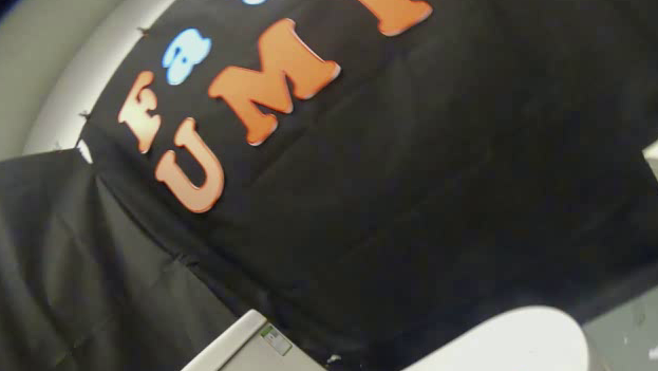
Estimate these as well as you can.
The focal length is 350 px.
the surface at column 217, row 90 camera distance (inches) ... 50.4
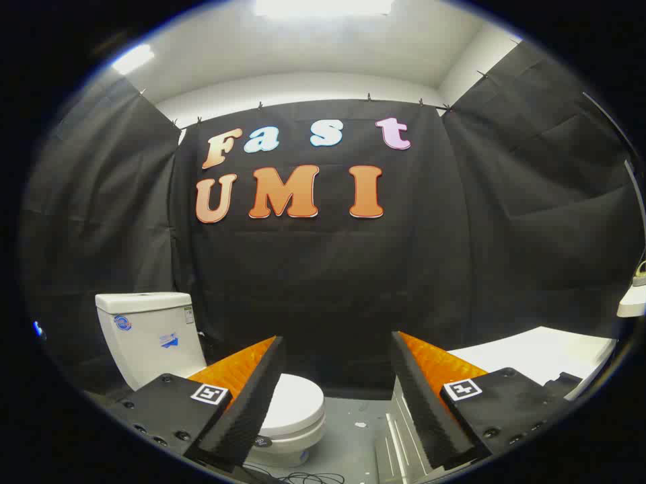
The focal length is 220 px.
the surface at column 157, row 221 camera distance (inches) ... 49.8
